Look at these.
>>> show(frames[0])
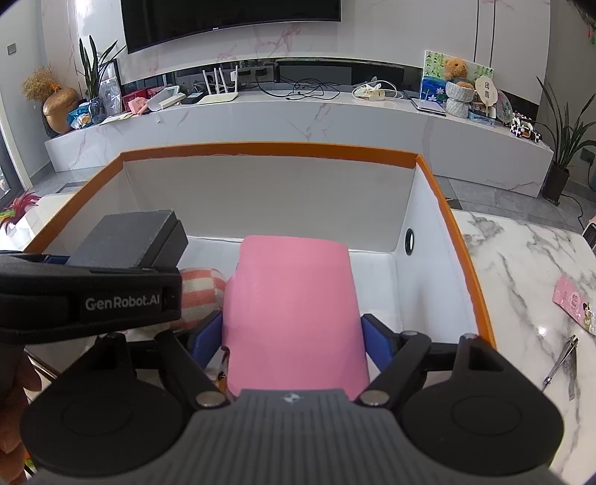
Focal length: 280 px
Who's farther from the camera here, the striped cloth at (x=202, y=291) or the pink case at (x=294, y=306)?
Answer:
the striped cloth
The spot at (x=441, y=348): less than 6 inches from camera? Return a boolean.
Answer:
true
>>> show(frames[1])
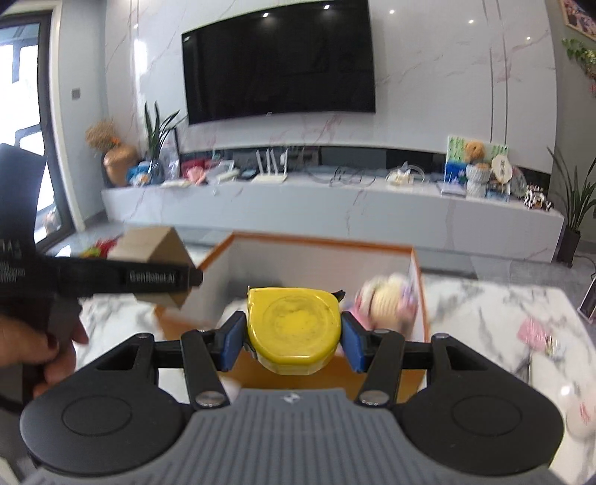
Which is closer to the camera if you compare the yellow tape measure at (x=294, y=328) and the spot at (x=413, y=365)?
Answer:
the spot at (x=413, y=365)
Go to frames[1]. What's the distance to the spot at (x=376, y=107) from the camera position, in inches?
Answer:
approximately 53.5 inches
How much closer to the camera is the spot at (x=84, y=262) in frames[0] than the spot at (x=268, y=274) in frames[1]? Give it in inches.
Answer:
13.1 inches
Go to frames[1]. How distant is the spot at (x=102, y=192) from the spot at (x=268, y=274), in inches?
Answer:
approximately 92.3 inches
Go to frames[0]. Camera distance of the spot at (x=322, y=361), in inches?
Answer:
approximately 4.5 inches
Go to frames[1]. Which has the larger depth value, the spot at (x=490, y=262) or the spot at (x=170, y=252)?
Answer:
the spot at (x=490, y=262)
